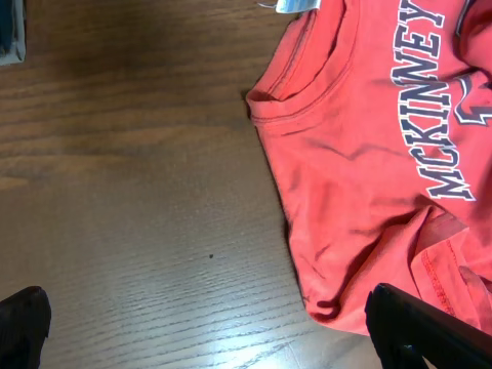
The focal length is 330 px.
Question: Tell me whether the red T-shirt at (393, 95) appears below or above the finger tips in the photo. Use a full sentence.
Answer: In the photo, the red T-shirt at (393, 95) is above the finger tips.

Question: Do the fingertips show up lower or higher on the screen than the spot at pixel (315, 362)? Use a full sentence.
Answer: In the picture, the fingertips appear higher than the spot at pixel (315, 362).

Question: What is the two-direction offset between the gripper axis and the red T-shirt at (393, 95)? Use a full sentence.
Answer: Getting the TCP in line with the red T-shirt takes 15.8 cm right and 1.6 cm up.

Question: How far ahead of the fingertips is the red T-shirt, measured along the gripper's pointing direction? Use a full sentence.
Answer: Projected onto the approach axis, the distance from the fingertips to the red T-shirt comes to 21.8 cm.

